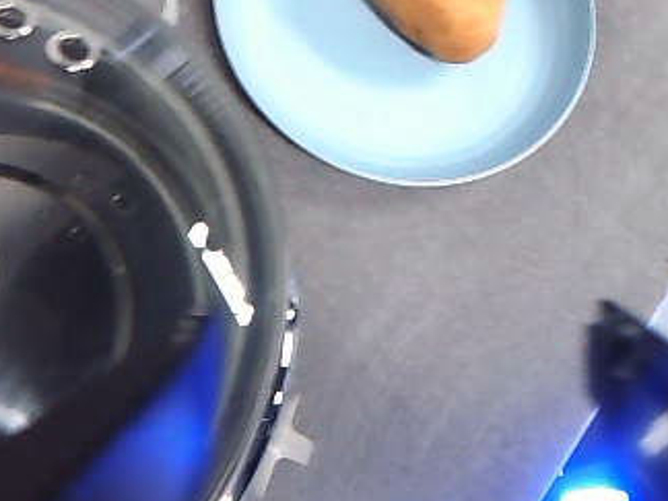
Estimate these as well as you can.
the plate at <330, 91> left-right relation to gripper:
Left
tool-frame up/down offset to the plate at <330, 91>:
0.069 m down
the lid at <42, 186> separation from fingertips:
0.296 m
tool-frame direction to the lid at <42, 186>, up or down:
Down
